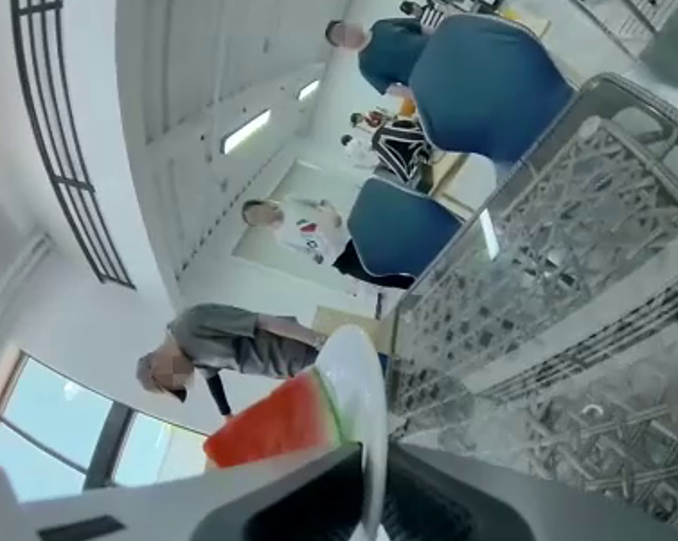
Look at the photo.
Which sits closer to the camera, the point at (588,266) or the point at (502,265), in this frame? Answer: point at (588,266)
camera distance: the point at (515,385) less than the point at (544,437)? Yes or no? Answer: no
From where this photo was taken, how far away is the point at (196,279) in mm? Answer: 3657
